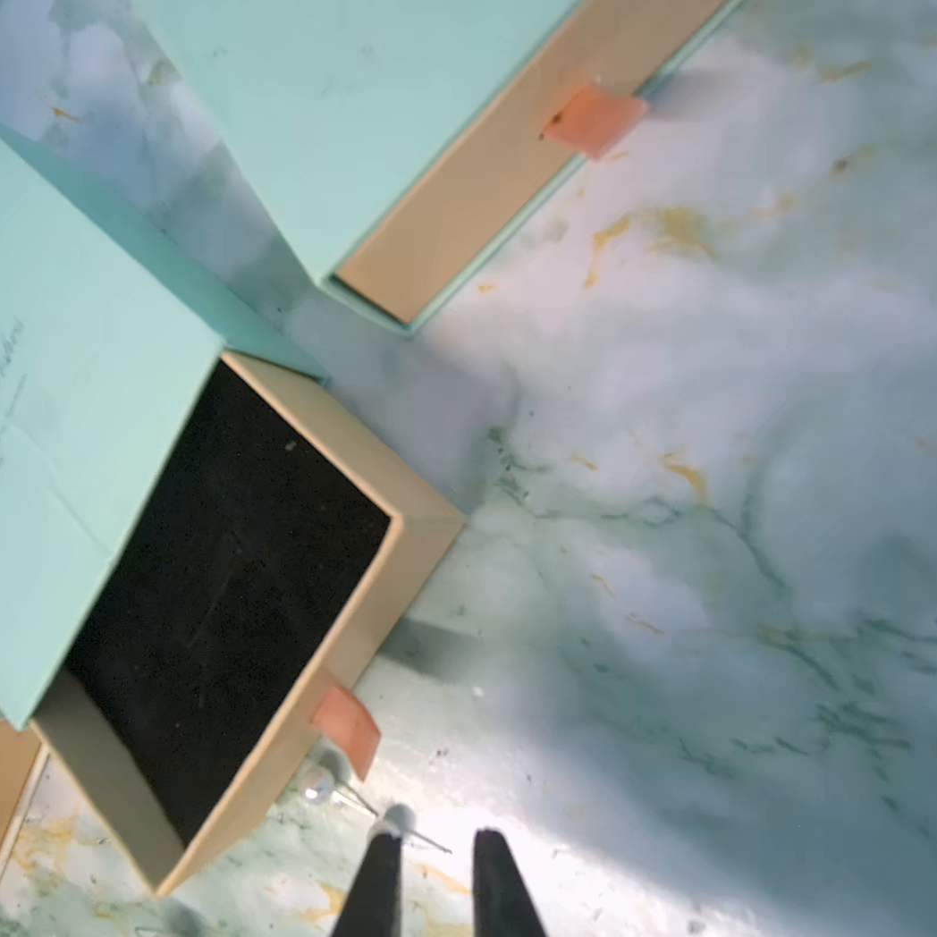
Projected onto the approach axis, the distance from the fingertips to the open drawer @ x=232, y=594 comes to 0.039 meters.
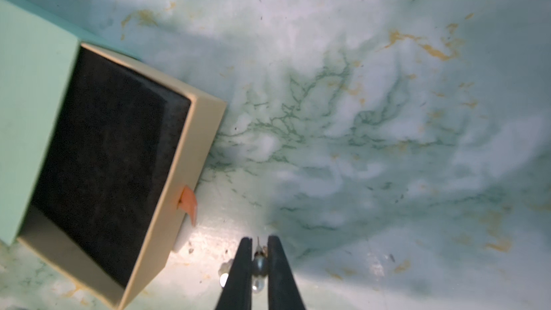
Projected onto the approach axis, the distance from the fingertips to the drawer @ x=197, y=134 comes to 0.016 meters.
